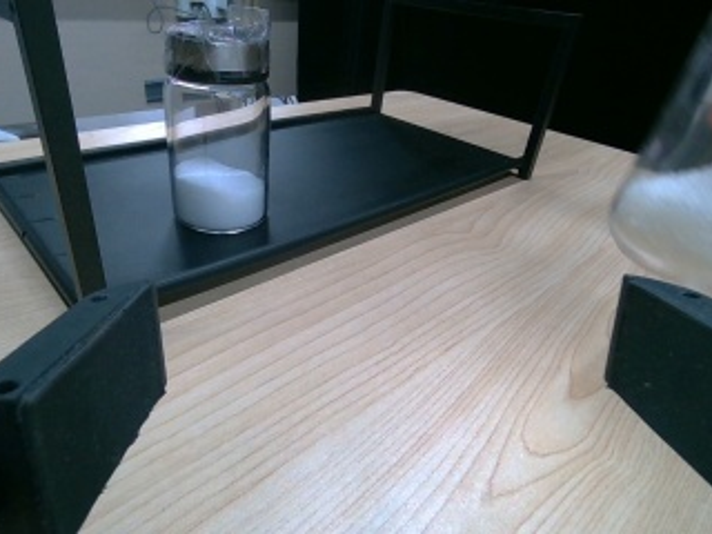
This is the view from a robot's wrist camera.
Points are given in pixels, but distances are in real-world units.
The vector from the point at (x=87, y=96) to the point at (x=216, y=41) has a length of 1.47 meters.
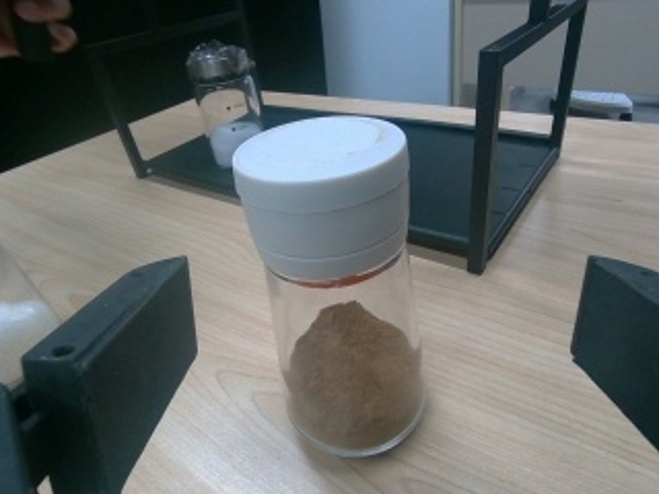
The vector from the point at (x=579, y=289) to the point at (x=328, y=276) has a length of 0.21 meters.
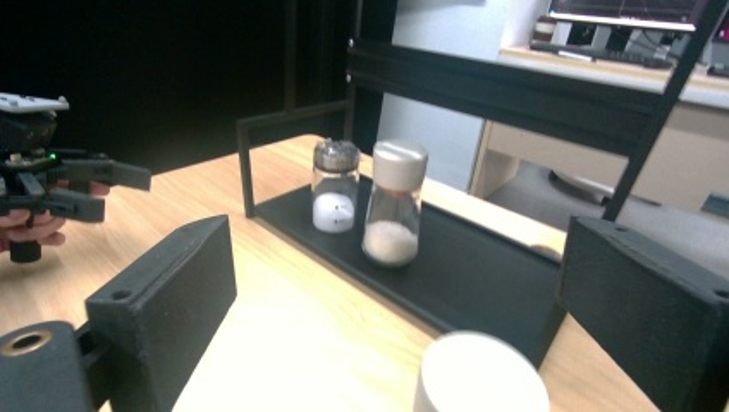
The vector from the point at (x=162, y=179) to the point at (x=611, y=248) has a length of 0.69 meters.
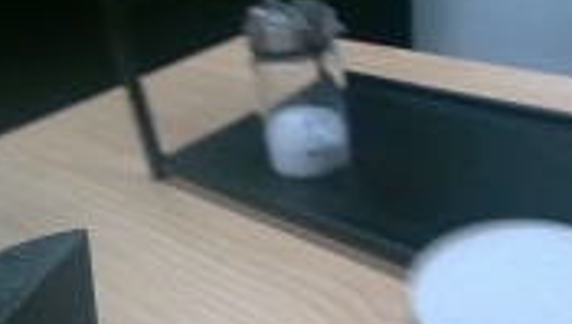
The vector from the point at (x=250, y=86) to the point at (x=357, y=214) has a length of 0.33 meters.
